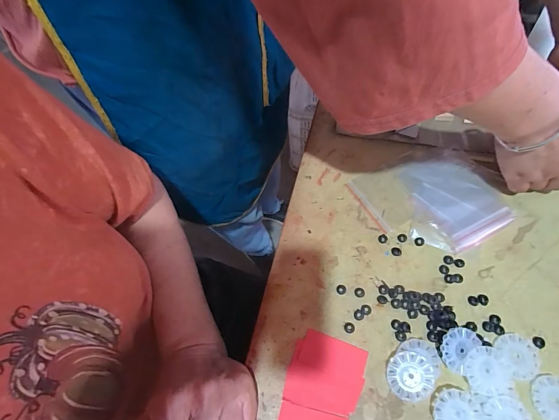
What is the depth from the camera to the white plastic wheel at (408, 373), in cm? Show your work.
Edge pixels: (385, 374), (437, 374)
Real size across the view ≈ 4.6 cm
Apparent size = 437 - 385 = 52 px
Focal length ≈ 310 px
Depth = focal length × real size / apparent size = 310 × 4.6 / 52 = 27.4 cm
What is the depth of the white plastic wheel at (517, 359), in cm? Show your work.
Edge pixels: (505, 333), (534, 377)
Real size across the view ≈ 4.8 cm
Apparent size = √((534 - 505)² + (377 - 333)²) = 53 px
Depth = focal length × real size / apparent size = 310 × 4.8 / 53 = 28.1 cm
